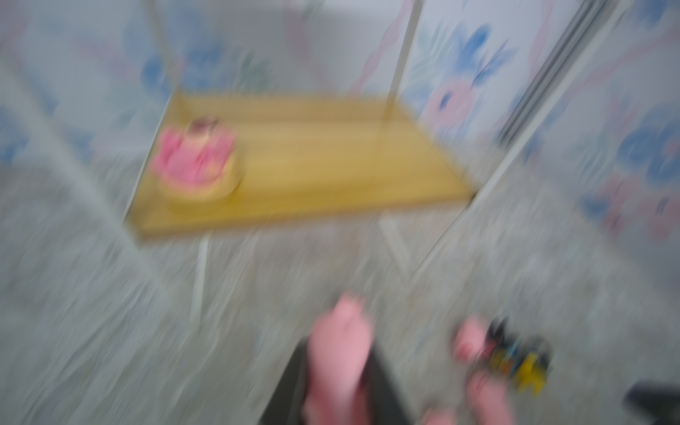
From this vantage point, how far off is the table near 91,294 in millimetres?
278
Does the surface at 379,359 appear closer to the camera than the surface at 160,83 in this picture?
yes
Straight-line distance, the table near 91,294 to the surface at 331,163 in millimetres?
315
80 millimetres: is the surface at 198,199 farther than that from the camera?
yes
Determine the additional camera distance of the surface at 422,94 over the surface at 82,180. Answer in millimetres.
436
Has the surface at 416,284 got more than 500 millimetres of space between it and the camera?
no
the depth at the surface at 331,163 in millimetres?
229
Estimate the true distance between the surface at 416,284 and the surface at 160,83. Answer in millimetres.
511
